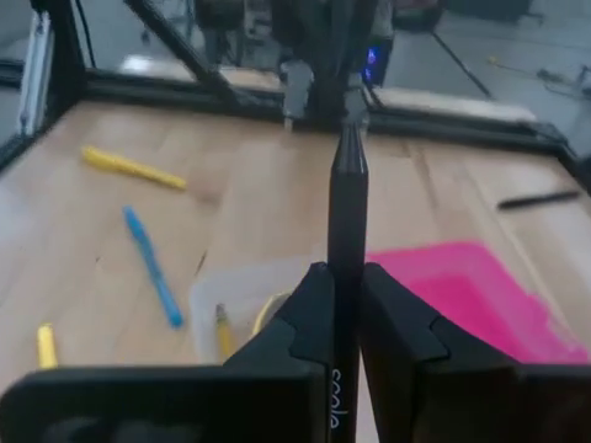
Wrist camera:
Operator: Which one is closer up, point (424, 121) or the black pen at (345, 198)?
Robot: the black pen at (345, 198)
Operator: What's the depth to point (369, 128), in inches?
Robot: 23.1 inches
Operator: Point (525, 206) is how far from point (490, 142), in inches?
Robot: 5.8 inches
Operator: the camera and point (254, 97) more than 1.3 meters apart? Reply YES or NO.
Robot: NO
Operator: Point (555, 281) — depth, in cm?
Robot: 39.0 centimeters
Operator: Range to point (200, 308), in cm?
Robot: 30.3 centimeters
